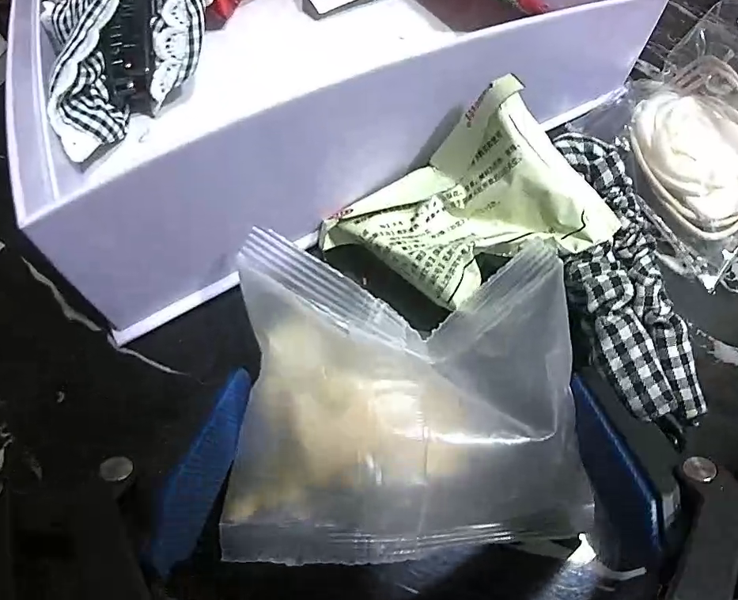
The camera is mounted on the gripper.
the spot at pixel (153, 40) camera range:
132 mm
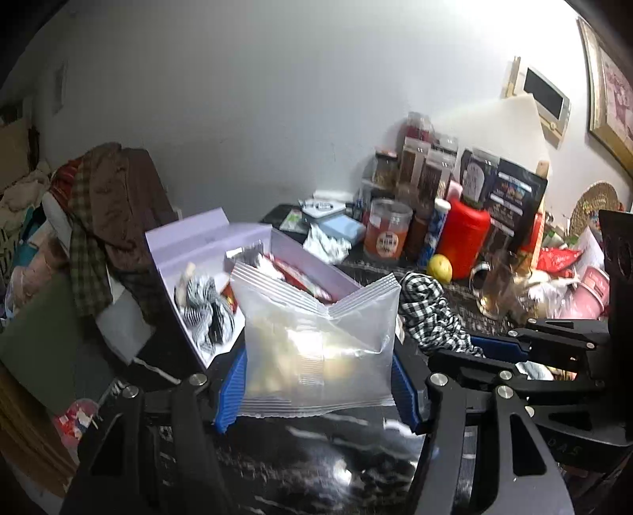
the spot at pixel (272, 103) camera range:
553 mm
